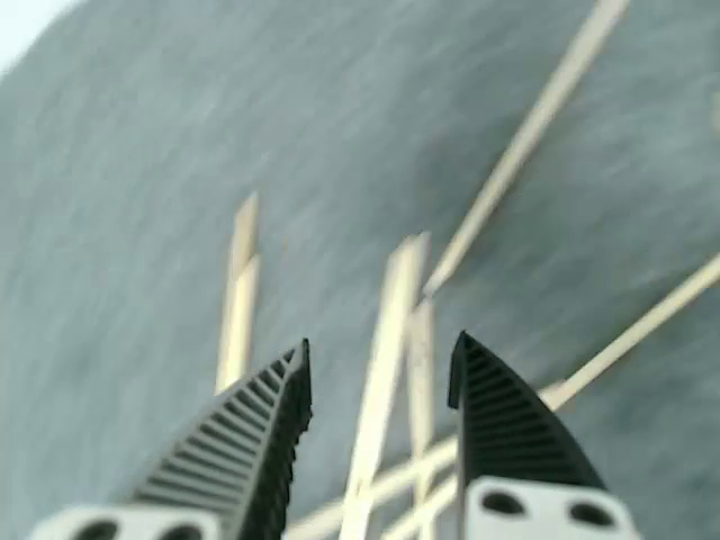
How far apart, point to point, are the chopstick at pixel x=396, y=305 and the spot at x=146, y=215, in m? 0.154m
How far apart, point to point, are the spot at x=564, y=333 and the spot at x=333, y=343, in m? 0.105m
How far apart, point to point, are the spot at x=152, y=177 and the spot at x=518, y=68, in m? 0.204m
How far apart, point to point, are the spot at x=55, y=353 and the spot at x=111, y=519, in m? 0.262m
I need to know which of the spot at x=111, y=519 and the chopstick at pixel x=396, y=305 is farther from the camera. the chopstick at pixel x=396, y=305
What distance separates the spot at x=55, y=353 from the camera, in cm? 29.3cm
